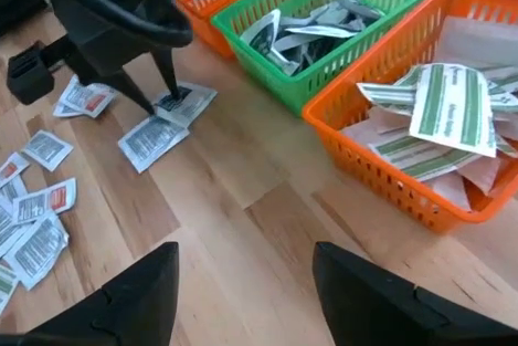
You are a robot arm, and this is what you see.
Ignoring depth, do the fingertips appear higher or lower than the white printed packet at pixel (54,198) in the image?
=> Lower.
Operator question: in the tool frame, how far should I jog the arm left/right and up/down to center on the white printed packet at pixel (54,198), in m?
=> 0.157 m left, 0.061 m down.
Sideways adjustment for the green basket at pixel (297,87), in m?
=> 0.043 m right.
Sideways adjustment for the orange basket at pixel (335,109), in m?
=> 0.067 m right.
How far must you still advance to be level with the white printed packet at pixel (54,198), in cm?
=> 20.2 cm.
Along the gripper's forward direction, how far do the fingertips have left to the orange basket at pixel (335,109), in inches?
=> 5.6 in.
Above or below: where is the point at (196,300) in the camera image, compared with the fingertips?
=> Below.
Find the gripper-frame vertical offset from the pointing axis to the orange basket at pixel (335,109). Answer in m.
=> 0.024 m up.
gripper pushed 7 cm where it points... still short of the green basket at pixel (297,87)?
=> Yep.
